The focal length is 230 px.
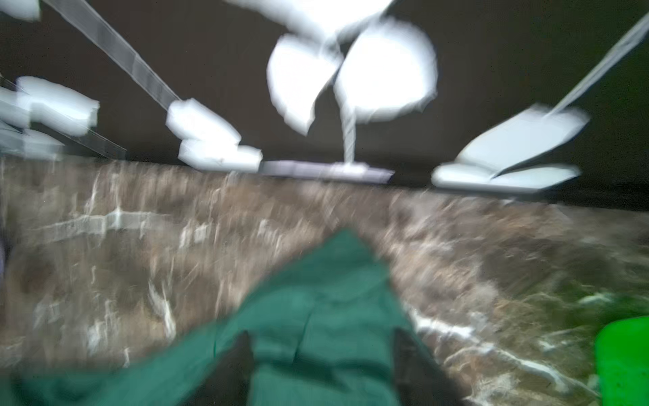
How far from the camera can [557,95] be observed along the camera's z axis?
0.544 ft

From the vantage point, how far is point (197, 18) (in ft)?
0.521

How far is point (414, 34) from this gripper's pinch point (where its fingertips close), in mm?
170

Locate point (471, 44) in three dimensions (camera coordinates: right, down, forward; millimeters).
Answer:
(95, -95, 143)

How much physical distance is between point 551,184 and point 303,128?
296 mm

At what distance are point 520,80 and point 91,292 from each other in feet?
1.853

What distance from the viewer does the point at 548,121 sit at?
0.188m

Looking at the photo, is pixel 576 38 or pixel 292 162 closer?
pixel 576 38

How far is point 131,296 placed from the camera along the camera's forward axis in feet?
1.084

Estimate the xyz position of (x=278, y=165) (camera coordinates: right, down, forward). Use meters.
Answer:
(-0.065, -0.057, 0.345)

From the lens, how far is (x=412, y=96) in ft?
0.618

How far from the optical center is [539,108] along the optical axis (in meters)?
0.178

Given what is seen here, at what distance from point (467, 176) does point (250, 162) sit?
0.305 metres

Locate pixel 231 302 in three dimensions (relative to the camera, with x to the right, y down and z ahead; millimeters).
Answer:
(-119, 118, 300)

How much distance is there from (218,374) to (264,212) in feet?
0.895

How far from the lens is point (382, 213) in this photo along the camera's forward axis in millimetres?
298

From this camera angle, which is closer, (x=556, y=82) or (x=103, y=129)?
(x=556, y=82)

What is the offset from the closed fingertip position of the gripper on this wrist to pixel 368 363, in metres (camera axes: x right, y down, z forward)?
(0.049, 0.106, 0.148)

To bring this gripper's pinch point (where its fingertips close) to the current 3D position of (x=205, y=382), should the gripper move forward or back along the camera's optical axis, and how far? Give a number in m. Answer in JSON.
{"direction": "back", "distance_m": 0.032}

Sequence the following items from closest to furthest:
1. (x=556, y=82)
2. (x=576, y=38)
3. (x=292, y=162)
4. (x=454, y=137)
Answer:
(x=576, y=38), (x=556, y=82), (x=454, y=137), (x=292, y=162)

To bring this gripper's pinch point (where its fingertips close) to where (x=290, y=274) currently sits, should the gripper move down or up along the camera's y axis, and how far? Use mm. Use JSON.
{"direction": "down", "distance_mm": 29}

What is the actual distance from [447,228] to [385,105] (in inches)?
6.43

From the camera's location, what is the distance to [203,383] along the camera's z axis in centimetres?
6.3

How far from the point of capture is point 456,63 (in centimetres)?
15.6

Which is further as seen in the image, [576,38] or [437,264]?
[437,264]

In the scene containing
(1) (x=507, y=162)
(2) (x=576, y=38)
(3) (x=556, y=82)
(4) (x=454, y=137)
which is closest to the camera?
(2) (x=576, y=38)

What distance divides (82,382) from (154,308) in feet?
0.405
